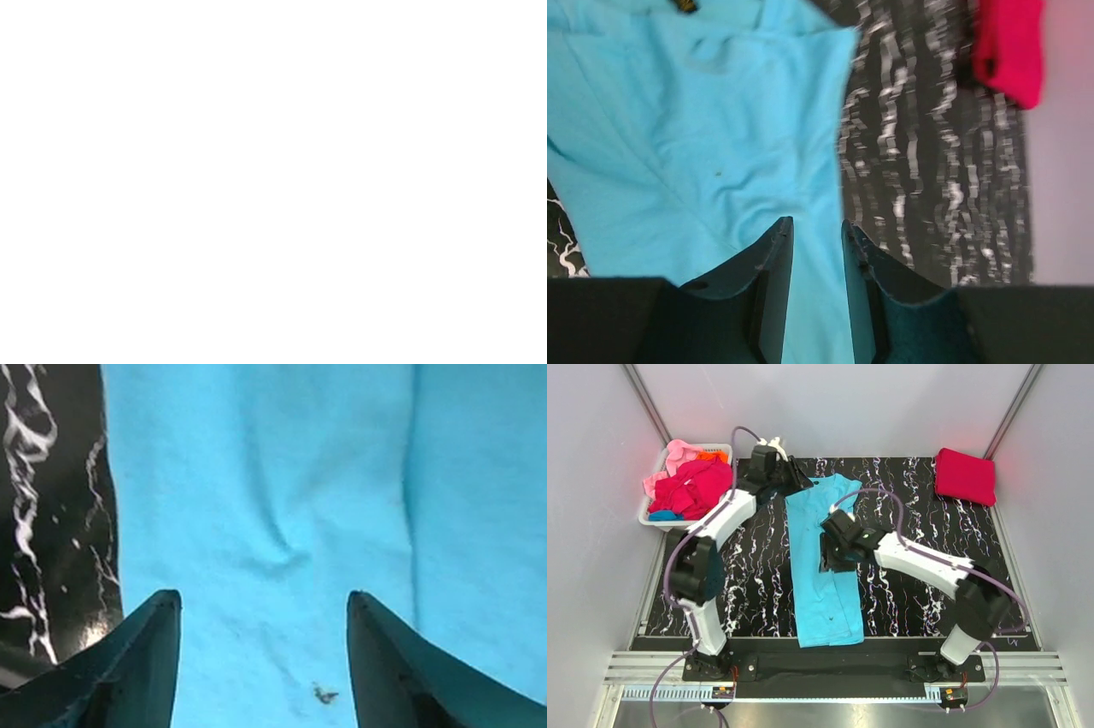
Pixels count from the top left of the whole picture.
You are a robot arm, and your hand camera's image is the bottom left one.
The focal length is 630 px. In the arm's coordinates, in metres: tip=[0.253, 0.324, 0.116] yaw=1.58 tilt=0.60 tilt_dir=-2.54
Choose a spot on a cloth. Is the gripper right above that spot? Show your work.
Cloth: at (390, 377)
Where the gripper would land: (357, 485)
Offset right in the picture ≈ 0.009 m
Offset up in the picture ≈ 0.041 m
Picture right, in the arm's axes = (cos(yaw), sin(yaw)) = (cos(1.58), sin(1.58)) = (-0.009, 1.000)
Picture up, in the arm's axes = (-sin(yaw), cos(yaw)) = (-1.000, -0.009)
Move = offset right × picture right + offset up × picture up = 0.009 × (-0.009, 1.000) + 0.041 × (-1.000, -0.009) = (-0.041, 0.009) m
New position = tip + move = (0.253, 0.324) + (-0.041, 0.009) = (0.212, 0.333) m
Distance to move = √((-0.041)² + 0.009²) = 0.042 m
Lined up (within 0.02 m)? 0.042 ≥ 0.02, so no
